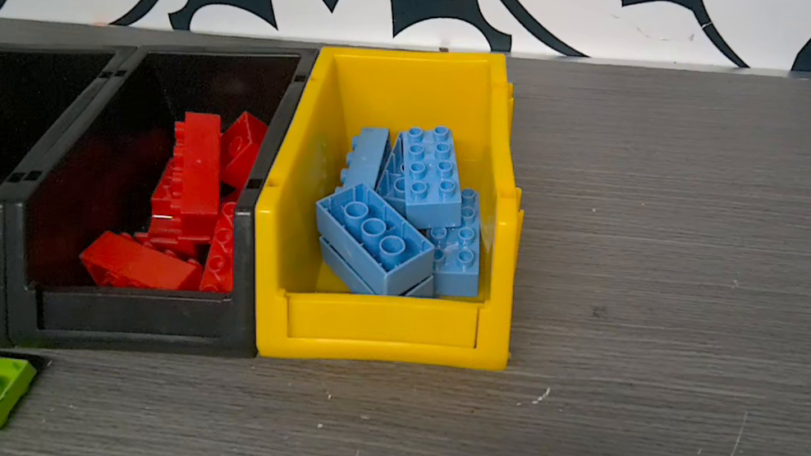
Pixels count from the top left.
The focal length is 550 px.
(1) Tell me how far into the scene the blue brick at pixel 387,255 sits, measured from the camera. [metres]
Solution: 0.278
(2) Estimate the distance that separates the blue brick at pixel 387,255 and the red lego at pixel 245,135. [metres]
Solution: 0.135
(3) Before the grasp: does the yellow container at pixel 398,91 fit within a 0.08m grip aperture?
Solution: No
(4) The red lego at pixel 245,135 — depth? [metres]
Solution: 0.346
